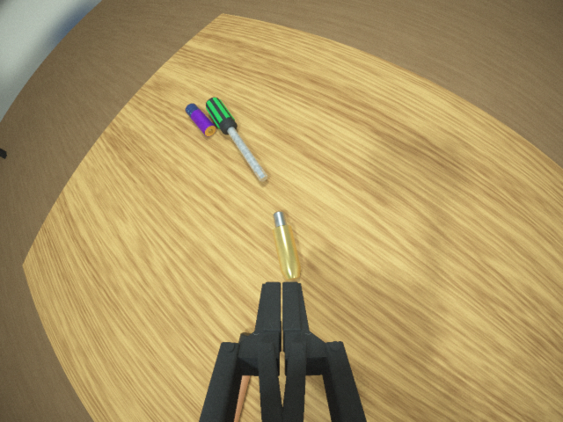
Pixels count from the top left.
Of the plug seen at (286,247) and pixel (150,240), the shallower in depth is the plug seen at (286,247).
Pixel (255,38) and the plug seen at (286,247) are 281 millimeters apart.
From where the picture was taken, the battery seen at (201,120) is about 272 millimeters away.
